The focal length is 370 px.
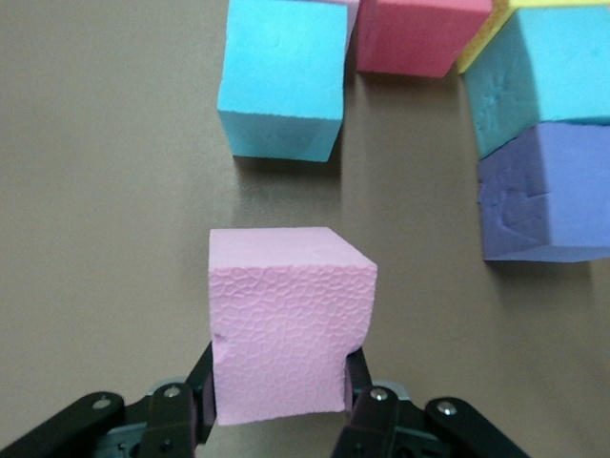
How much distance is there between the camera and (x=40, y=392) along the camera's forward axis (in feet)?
0.651

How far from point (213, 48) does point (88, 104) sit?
85 millimetres

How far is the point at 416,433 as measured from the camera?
0.105m

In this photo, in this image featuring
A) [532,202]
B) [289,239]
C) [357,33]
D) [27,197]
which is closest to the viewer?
[289,239]

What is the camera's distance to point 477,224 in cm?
23.0

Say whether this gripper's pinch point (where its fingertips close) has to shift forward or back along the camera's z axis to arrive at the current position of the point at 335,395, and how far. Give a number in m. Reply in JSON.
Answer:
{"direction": "back", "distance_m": 0.020}

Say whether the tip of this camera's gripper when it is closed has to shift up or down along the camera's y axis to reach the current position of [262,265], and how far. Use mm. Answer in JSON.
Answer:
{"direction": "up", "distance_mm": 52}

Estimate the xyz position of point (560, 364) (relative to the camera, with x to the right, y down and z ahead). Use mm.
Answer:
(152, 79, 220)

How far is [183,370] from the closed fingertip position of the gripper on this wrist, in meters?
0.073

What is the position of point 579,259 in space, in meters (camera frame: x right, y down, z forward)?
(0.153, 0.015, 0.206)

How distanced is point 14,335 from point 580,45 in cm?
33.6

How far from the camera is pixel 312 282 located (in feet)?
0.419

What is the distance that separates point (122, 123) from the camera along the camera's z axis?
0.735 ft

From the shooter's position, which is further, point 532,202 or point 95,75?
point 95,75

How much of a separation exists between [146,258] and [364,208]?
0.132 m

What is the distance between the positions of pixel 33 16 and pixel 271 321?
0.824 feet

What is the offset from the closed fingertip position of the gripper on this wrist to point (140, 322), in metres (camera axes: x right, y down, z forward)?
(-0.084, -0.012, 0.043)

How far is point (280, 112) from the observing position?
0.171 metres

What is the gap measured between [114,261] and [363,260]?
5.98 inches

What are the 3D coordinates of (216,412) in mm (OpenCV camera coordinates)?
(-35, 68, 139)

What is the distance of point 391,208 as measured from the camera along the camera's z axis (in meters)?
0.228

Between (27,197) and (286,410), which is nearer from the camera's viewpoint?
(286,410)

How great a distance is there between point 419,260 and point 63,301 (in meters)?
0.208

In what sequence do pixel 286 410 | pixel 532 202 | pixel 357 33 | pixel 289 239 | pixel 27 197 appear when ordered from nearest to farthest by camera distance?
pixel 286 410
pixel 289 239
pixel 532 202
pixel 27 197
pixel 357 33

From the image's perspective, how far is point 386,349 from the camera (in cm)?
21.5

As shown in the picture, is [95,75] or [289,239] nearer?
[289,239]

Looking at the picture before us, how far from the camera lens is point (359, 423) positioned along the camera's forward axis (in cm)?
9.6
